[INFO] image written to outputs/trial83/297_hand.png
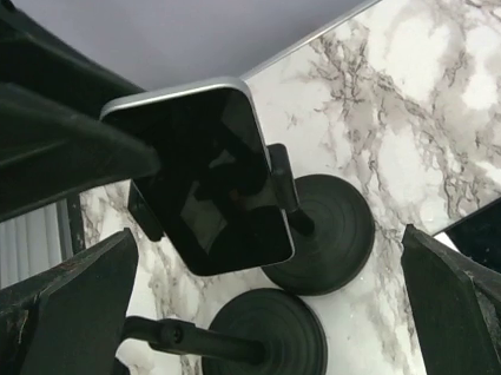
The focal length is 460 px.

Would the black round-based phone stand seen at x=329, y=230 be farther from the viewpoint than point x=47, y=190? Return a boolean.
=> true
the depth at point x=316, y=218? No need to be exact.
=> 41 centimetres
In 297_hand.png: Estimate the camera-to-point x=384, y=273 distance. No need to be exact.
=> 38 centimetres
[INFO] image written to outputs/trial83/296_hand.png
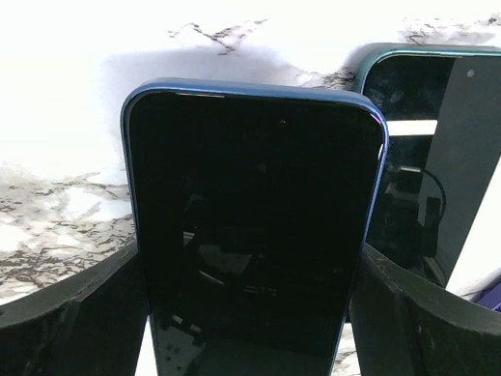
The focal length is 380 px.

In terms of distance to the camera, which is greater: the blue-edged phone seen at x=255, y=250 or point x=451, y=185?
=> point x=451, y=185
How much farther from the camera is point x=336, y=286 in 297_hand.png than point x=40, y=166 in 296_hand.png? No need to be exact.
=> 24 centimetres
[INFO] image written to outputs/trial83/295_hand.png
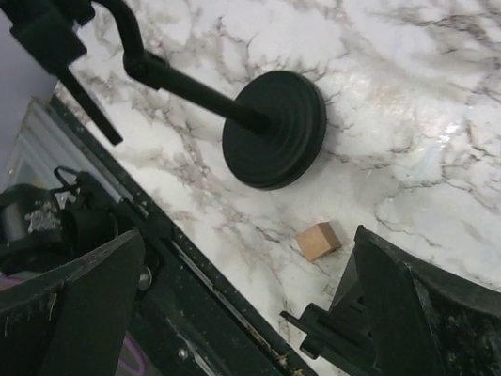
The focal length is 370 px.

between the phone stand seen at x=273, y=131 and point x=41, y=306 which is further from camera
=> the phone stand seen at x=273, y=131
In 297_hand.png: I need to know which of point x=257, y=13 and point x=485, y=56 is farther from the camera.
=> point x=257, y=13
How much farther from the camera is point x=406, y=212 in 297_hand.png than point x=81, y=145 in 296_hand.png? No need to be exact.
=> 25 centimetres
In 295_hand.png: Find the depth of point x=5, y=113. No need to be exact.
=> 60 centimetres
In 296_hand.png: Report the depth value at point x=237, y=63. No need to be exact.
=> 14 centimetres
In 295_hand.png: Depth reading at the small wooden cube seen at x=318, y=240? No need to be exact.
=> 31 centimetres
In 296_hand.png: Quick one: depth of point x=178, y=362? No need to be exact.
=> 15 centimetres
